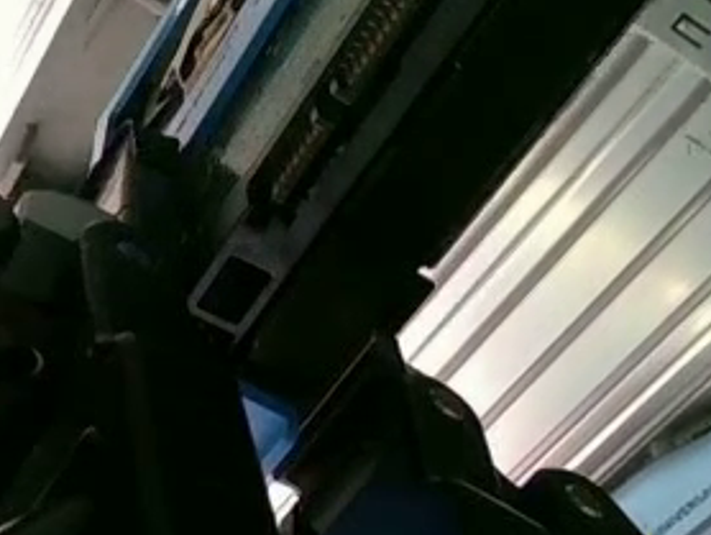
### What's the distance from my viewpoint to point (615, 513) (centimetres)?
12.5 cm.

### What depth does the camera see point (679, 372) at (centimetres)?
Roughly 58.6 cm from the viewpoint.

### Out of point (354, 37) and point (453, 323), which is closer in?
It looks like point (354, 37) is nearer.

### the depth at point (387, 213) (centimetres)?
Approximately 12.2 cm.

